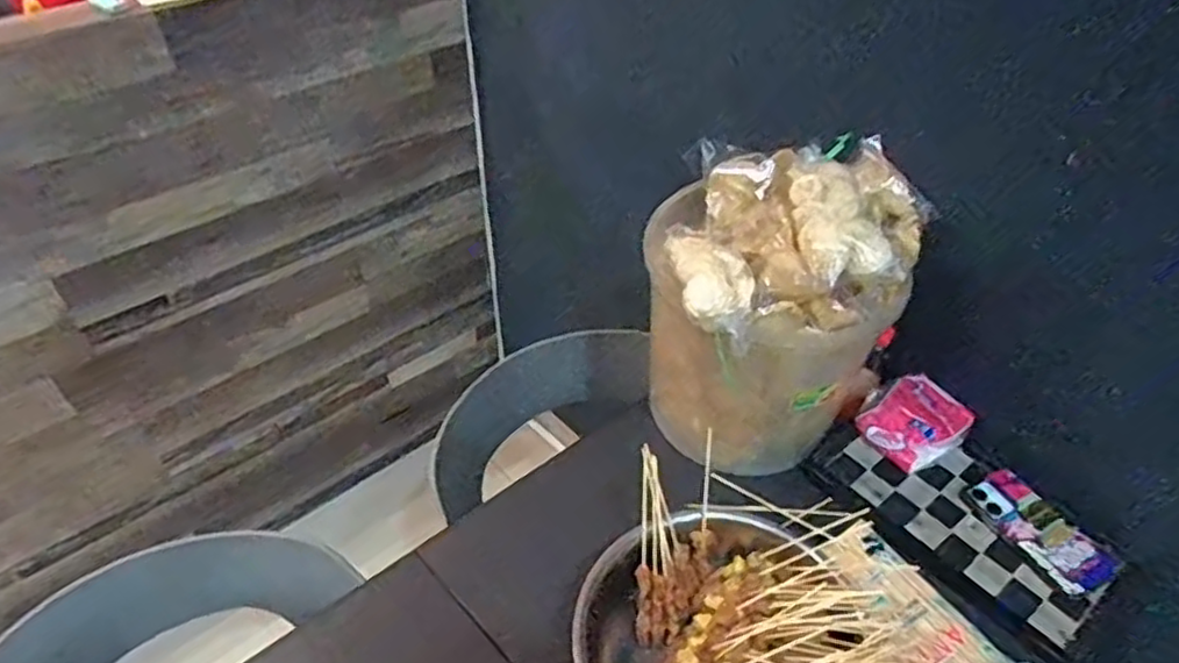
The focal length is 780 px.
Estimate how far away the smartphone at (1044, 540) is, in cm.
89.3
